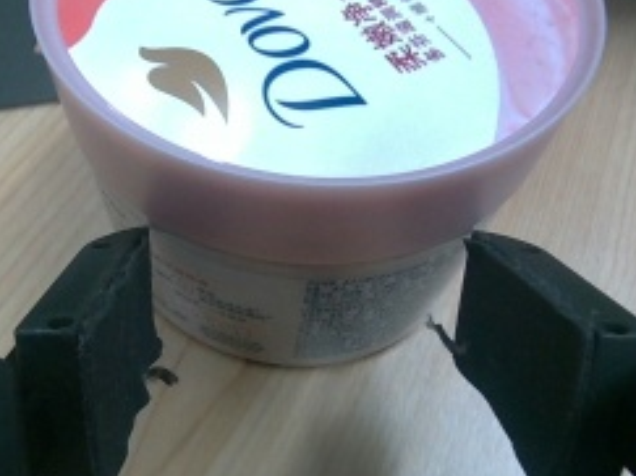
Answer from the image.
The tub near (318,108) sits 0.088 m from the camera.
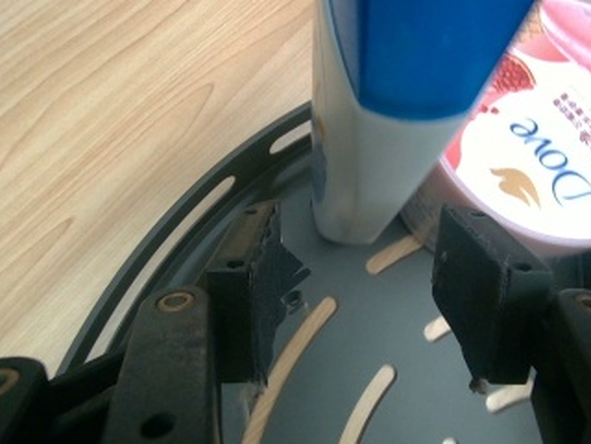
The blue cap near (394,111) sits 0.066 m from the camera.
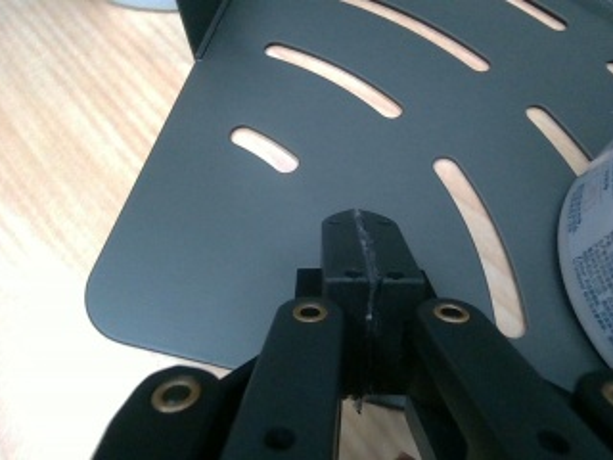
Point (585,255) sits 0.101 m from the camera.
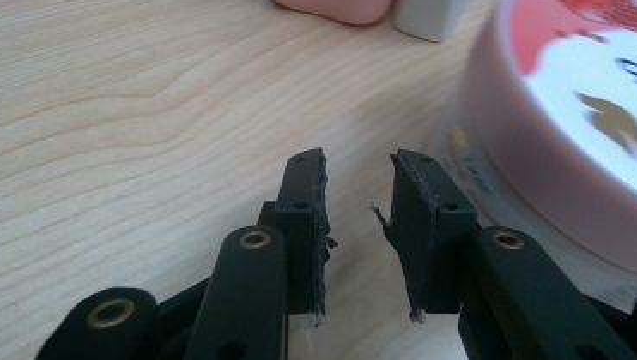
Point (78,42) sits 0.166 m from the camera.
